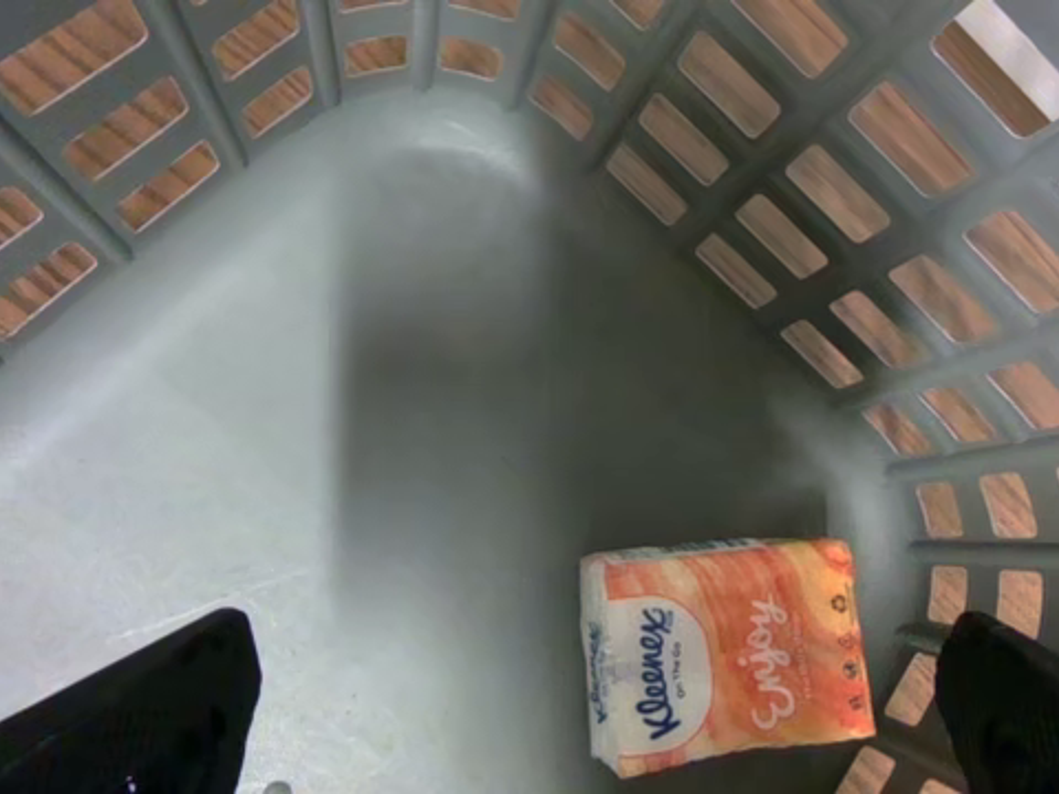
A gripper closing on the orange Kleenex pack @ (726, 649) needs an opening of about 51 mm.
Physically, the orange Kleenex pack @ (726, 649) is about 74 mm in length.
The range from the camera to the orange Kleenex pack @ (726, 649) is 180 mm.
